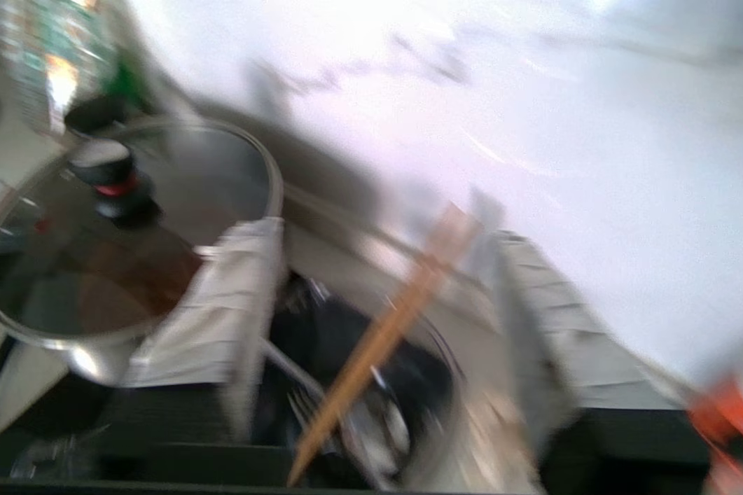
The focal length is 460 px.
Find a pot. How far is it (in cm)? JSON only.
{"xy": [85, 270], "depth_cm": 38.0}
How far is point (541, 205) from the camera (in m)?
0.331
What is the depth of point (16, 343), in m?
0.461
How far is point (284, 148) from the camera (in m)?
0.491
